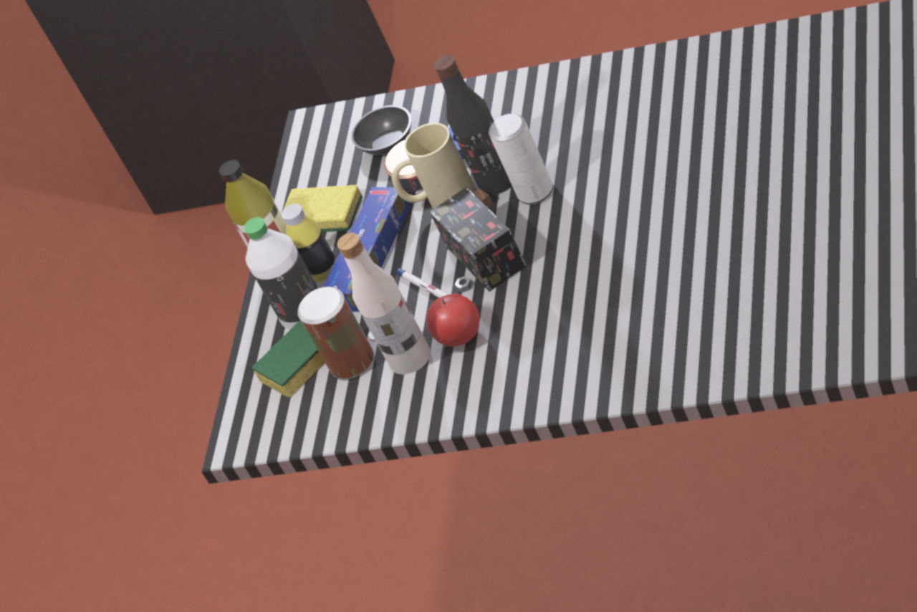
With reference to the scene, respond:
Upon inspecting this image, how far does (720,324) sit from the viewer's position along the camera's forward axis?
3.122 meters

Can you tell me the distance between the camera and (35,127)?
214.69 inches

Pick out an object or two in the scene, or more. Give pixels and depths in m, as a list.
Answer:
- can [521,158]: 3.336 m
- pen [420,283]: 3.355 m

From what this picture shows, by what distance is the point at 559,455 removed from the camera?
4238 mm

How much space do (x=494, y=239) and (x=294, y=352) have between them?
31.8 centimetres

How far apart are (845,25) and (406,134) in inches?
25.79

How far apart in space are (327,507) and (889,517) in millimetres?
1030

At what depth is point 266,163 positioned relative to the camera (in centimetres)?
493.2

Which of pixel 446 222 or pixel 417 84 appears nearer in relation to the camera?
pixel 446 222

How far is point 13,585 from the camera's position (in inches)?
176.38

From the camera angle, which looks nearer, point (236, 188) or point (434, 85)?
point (236, 188)

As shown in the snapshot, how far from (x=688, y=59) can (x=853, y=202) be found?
1.392 ft

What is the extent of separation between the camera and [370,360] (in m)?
3.284

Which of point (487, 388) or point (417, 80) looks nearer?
point (487, 388)

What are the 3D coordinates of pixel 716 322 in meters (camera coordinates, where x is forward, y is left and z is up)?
(3.128, -0.334, -0.021)

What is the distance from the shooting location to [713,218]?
3260mm

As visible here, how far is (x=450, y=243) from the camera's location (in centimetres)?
334.8

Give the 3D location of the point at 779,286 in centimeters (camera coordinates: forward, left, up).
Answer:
(313.3, -41.6, 2.6)
